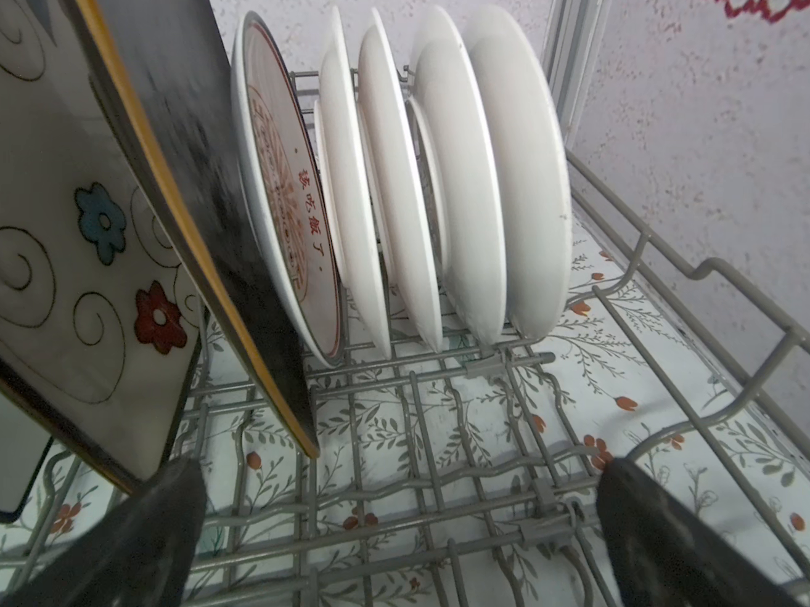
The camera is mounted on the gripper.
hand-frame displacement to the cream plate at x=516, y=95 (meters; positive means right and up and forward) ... (0.049, 0.062, 0.118)
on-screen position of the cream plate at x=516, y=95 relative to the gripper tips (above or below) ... above
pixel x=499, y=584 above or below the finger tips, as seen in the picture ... below
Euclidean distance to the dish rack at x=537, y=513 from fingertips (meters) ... 0.137
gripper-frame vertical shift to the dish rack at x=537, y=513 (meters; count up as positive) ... -0.106
